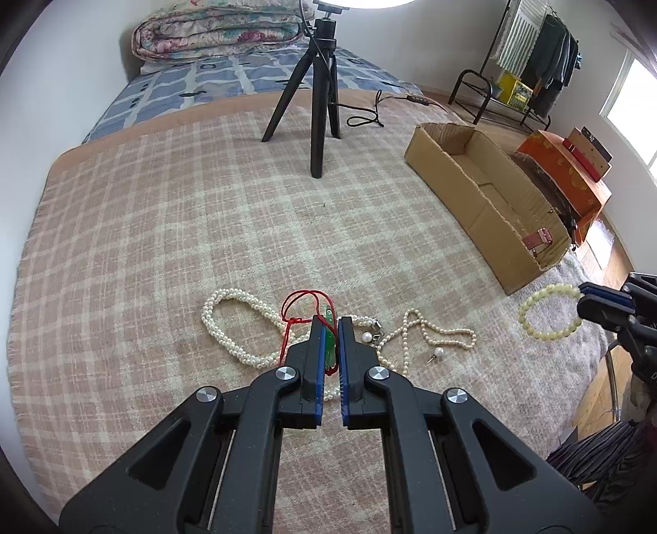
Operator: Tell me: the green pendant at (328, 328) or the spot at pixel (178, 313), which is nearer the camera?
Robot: the green pendant at (328, 328)
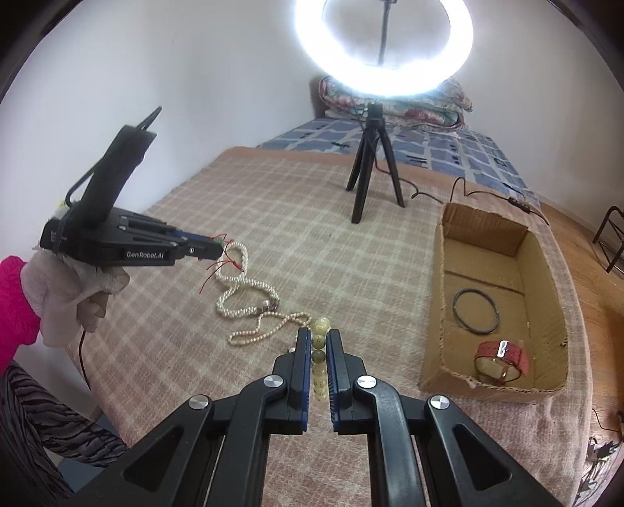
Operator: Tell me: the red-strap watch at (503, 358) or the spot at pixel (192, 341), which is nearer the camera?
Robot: the red-strap watch at (503, 358)
